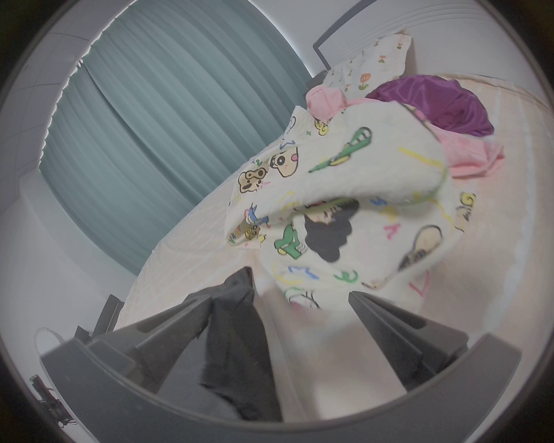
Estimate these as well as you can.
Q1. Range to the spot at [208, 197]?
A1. It's 0.932 metres away.

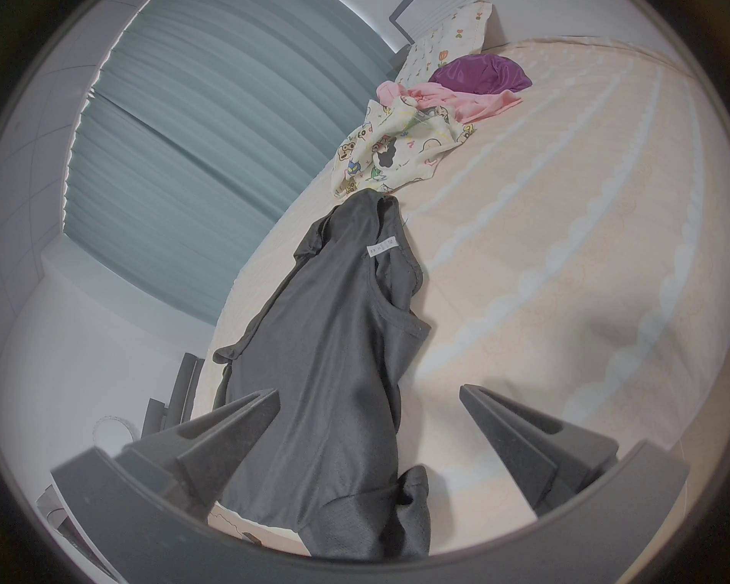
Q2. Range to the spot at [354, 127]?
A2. It's 1.226 metres away.

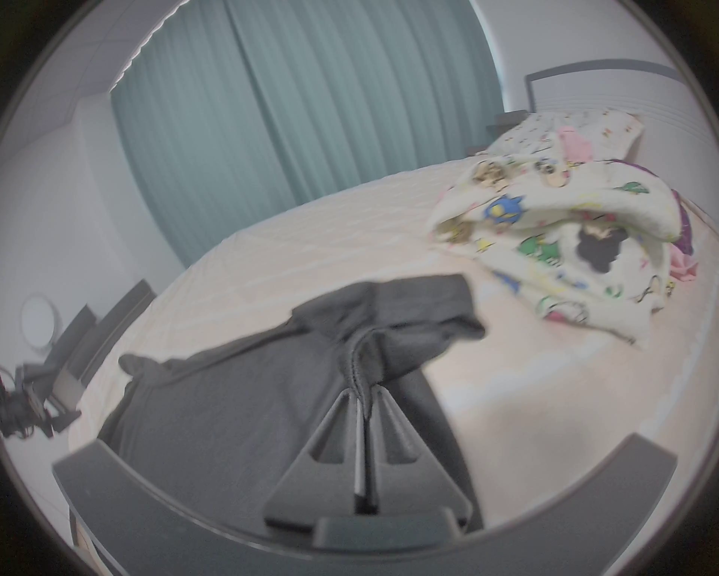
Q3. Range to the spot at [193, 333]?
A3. It's 0.266 metres away.

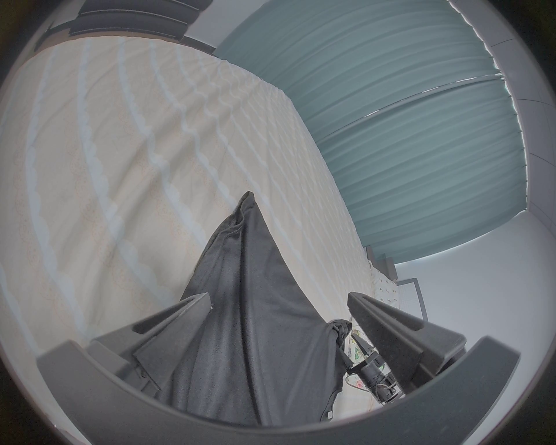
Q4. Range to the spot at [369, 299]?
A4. It's 0.073 metres away.

